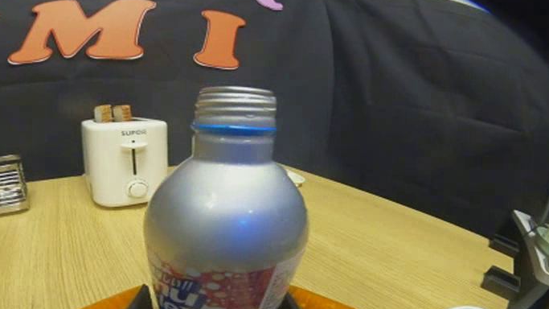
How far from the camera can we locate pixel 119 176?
0.298m

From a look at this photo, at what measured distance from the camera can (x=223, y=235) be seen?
7.7 centimetres

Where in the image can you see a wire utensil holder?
(2,183)

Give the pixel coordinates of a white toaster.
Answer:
[125, 161]

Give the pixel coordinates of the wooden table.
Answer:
(6,269)

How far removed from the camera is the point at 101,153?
0.286m

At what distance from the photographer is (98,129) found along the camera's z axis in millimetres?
283

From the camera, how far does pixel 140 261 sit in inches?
7.64

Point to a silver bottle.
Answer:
(225,221)

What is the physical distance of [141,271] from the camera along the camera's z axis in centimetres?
18.0
